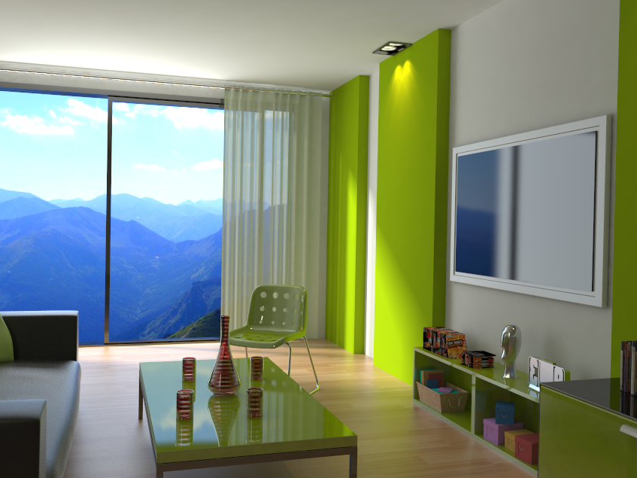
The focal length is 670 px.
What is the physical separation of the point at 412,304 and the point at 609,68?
240cm

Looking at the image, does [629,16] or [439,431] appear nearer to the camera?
[629,16]

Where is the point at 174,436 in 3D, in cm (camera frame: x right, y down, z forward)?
(-58, 80, 272)

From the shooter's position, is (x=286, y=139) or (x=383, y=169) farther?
(x=286, y=139)

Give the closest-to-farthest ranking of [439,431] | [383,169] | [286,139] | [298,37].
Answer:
[439,431]
[298,37]
[383,169]
[286,139]

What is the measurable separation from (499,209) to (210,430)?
2.25m

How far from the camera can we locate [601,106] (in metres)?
3.29

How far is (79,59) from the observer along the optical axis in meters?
5.92

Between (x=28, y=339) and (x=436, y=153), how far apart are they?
2974 mm

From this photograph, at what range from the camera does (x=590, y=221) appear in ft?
10.8

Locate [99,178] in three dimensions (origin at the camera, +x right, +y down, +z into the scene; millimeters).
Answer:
(-4030, -1123, 12333)

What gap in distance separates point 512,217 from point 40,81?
4626 mm

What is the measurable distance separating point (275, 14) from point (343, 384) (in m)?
2.74

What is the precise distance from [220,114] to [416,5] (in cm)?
893

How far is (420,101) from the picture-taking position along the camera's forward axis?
5017 millimetres

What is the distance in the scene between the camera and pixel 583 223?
335 cm

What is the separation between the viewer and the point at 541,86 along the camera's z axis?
3.75 m

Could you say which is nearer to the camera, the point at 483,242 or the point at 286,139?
the point at 483,242

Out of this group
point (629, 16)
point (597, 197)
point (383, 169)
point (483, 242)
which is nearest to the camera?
point (629, 16)

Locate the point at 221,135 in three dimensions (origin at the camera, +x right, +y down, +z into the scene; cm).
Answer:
(-186, -198, 1280)

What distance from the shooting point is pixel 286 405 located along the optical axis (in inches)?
126

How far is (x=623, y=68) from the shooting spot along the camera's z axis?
301 centimetres

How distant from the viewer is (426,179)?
16.1 feet
